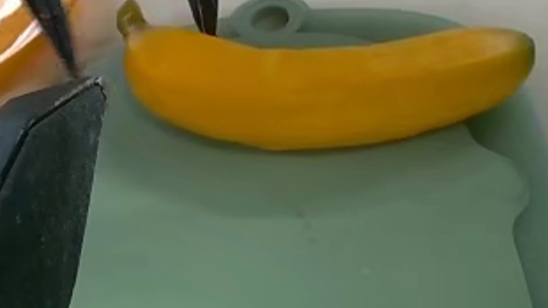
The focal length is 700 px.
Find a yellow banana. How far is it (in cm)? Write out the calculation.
Position in the image: (220, 89)
Opposite edges: (125, 69), (506, 98)
Apparent span = √((506 − 125)² + (98 − 69)²) = 382 px
Actual span ≈ 14.2 cm
Distance from the camera = focal length × actual span ÷ apparent span = 700 × 14.2 ÷ 382 = 26.0 cm
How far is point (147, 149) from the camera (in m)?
0.274
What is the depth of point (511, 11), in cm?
32.1
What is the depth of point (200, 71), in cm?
25.5
